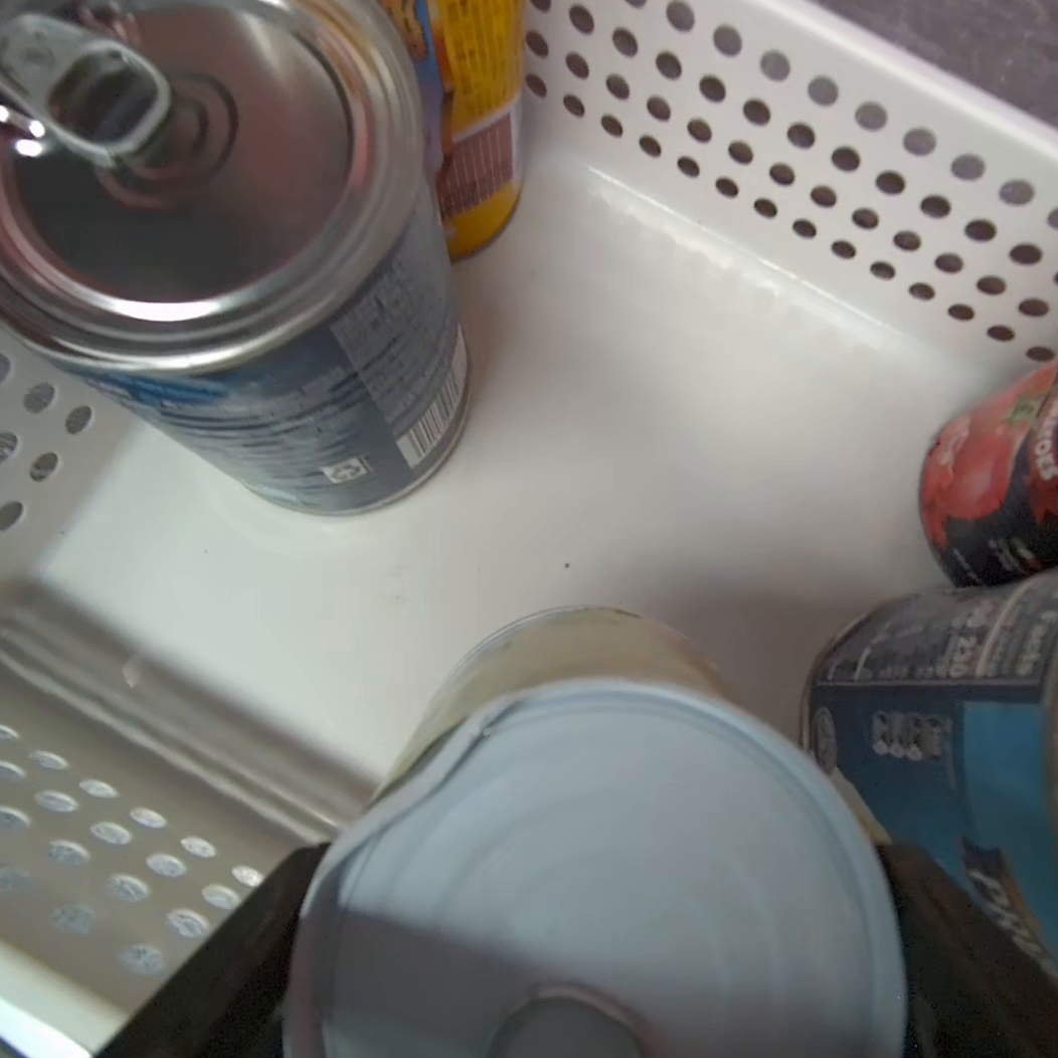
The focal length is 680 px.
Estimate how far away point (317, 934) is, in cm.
7.5
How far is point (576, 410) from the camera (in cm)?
23.1
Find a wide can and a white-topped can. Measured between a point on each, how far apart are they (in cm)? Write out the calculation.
Wide can: at (159, 127), depth ≈ 12.3 cm
White-topped can: at (601, 927), depth ≈ 7.8 cm
Offset in the image plane ≈ 13.5 cm
Depth offset = 12.3 - 7.8 = 4.5 cm
Distance = √(offset in the image plane² + depth offset²) = √(13.5² + 4.5²) = 14.2 cm
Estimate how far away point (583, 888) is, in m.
0.08
